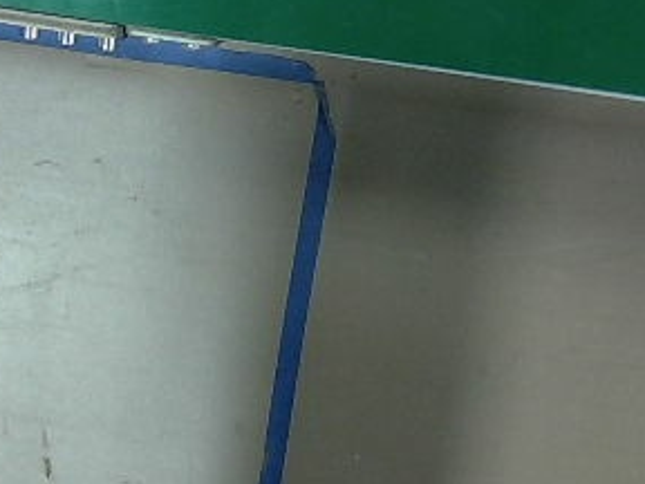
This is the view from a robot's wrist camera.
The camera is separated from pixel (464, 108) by 45.5 centimetres.
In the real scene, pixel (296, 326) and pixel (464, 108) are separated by 12.1 centimetres, point to point.
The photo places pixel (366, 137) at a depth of 45.3 centimetres.
